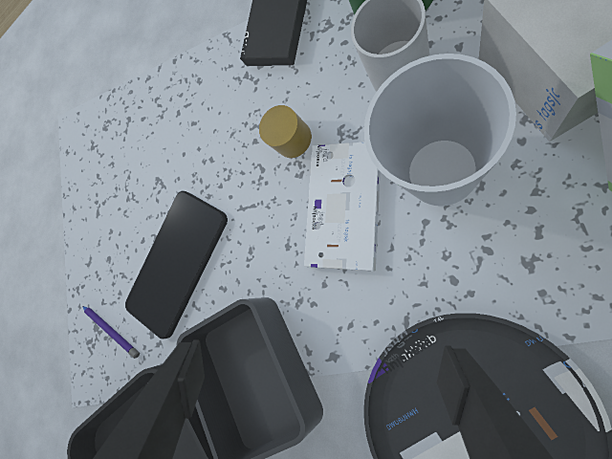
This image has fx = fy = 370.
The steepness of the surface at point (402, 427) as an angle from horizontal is 0°.
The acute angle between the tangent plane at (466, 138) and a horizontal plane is 83°.
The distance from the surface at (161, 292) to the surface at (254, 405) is 14.5 cm.
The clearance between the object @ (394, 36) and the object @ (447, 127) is 3.5 cm.
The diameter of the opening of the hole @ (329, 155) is 0.7 cm.
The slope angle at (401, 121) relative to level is 83°.
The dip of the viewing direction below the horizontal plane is 67°.
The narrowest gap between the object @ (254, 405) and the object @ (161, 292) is 3.3 cm.
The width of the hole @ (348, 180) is 1.1 cm.
